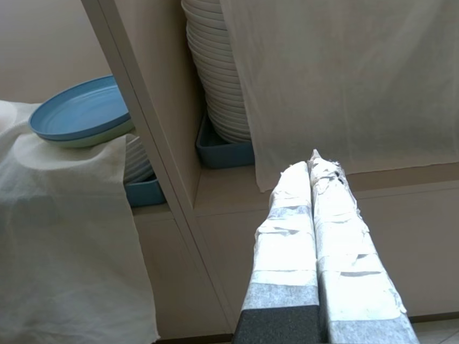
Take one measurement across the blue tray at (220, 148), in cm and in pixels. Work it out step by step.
True size ≈ 8.7 cm
Endpoints: (198, 134), (245, 165)
Size in the image = √((245 − 198)² + (165 − 134)²) = 56 px
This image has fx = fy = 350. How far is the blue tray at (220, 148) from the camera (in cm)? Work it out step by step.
Depth = focal length × true size ÷ size in the image = 350 × 8.7 ÷ 56 = 54.4 cm
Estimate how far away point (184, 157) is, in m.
0.469
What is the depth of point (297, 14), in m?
0.408
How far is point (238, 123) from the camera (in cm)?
50.6
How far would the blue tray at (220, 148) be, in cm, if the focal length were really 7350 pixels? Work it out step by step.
Depth = focal length × true size ÷ size in the image = 7350 × 8.7 ÷ 56 = 1141.9 cm
